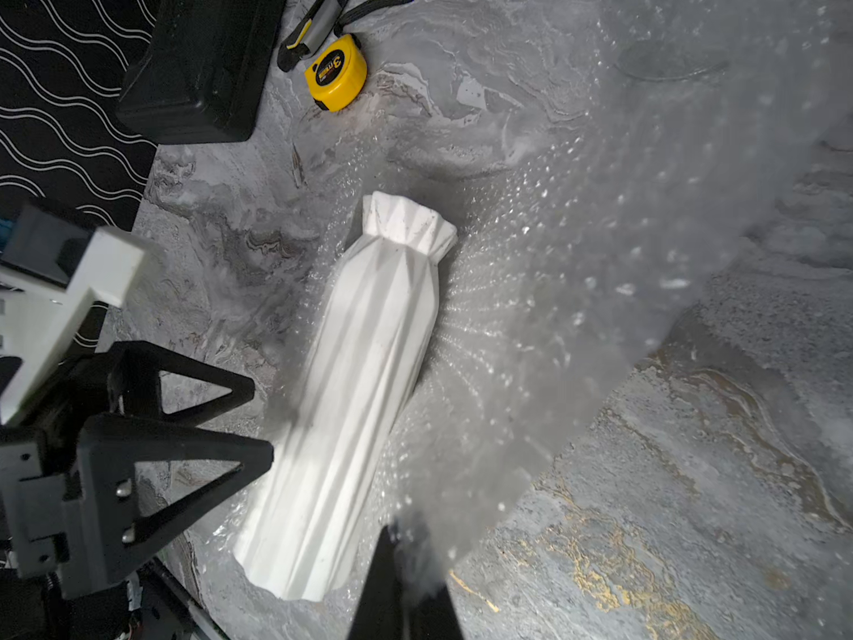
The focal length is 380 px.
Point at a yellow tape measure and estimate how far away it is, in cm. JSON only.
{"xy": [337, 72], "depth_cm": 35.4}
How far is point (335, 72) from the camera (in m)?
0.354
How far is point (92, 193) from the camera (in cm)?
55.4
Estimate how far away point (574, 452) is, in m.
0.238
